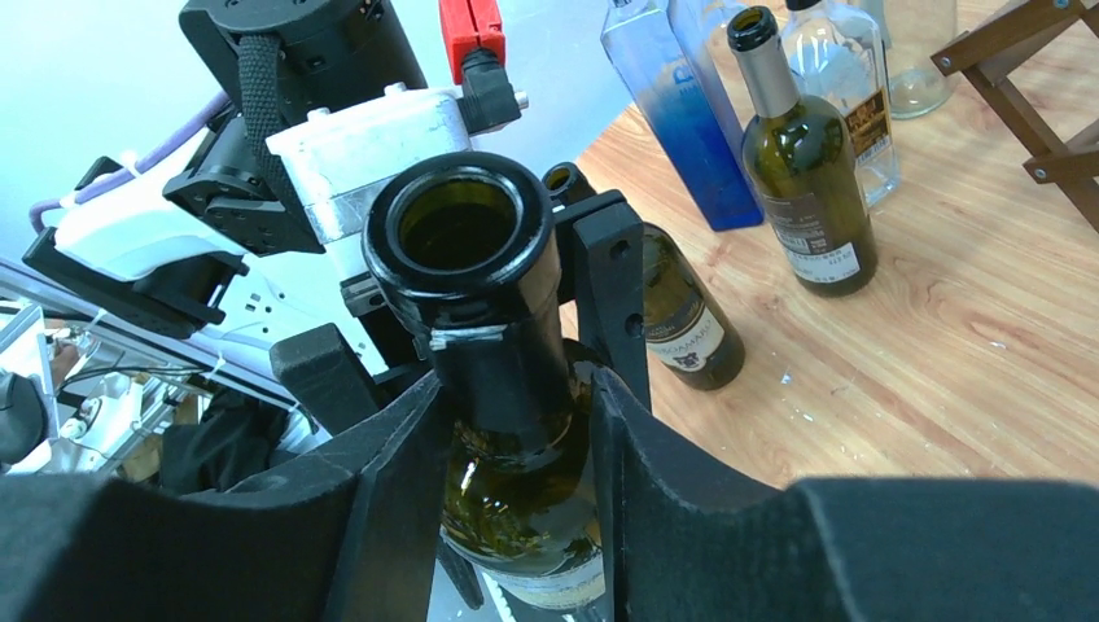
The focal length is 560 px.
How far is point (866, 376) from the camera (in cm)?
47.7
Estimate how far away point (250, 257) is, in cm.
47.6
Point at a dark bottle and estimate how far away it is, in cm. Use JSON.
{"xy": [459, 249], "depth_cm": 11.4}
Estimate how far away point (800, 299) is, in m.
0.544
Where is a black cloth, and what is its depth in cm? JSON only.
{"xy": [219, 450], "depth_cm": 86.1}
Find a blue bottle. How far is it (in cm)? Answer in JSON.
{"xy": [653, 39], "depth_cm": 44.5}
